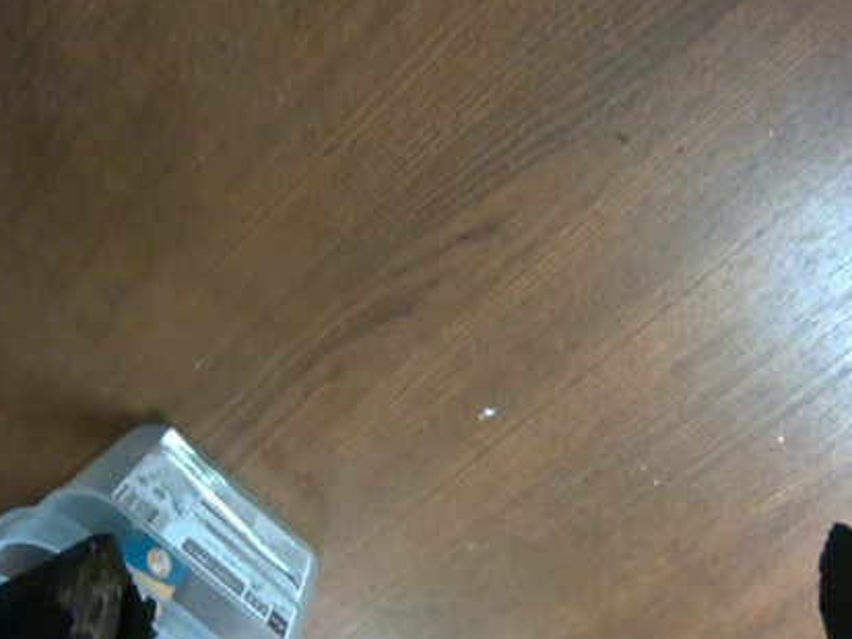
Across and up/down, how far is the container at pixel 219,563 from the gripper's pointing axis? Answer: 93 millimeters to the left, 126 millimeters down.
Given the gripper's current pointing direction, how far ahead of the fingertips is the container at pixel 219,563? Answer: About 131 millimeters.
